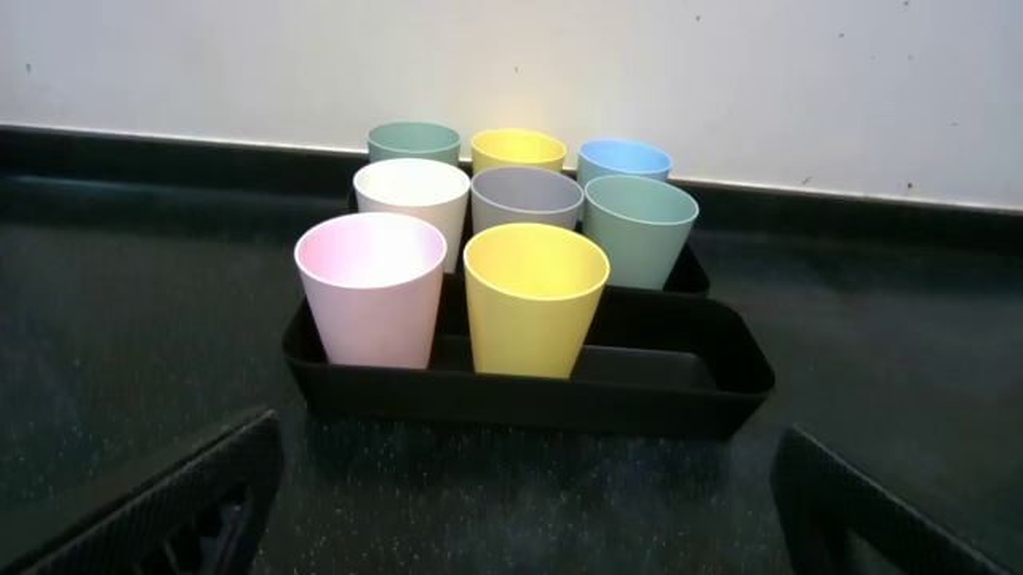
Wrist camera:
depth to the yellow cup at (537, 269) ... 294mm
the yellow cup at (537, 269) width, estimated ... 62mm
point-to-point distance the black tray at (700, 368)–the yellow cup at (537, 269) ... 128mm
